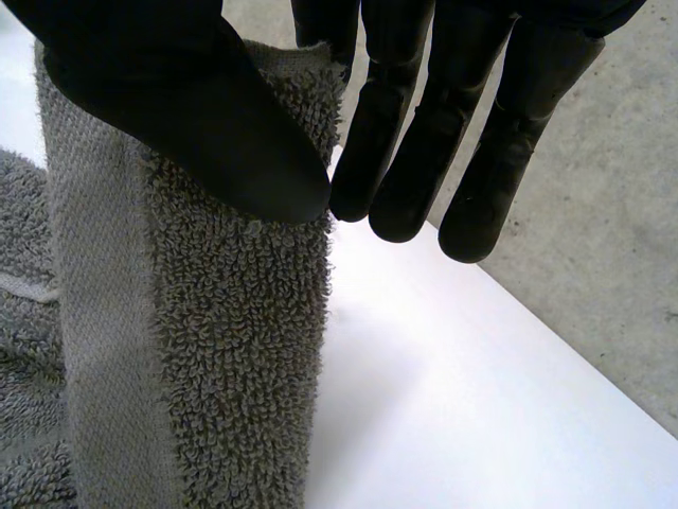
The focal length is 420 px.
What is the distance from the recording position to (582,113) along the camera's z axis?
0.504 m

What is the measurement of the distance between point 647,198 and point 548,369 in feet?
0.758

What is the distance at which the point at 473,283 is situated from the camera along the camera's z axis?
1.740 feet

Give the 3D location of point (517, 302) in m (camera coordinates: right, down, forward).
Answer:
(0.247, 0.070, 0.563)

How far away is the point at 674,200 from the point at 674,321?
0.459ft

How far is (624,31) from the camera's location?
471mm

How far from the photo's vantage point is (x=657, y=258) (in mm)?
481

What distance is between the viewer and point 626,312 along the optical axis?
0.504 meters

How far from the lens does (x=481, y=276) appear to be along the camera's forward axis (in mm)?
567

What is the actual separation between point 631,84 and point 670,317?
0.897 feet

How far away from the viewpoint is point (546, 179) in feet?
1.755

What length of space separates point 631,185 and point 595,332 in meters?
0.186

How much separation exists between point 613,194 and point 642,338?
0.582 feet

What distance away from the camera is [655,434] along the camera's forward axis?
471 millimetres

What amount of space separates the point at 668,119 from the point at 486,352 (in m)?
0.335

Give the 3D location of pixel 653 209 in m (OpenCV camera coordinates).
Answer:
(0.367, -0.048, 0.477)

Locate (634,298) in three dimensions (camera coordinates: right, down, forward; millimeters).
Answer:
(360, 57, 498)

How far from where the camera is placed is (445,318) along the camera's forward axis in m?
0.424
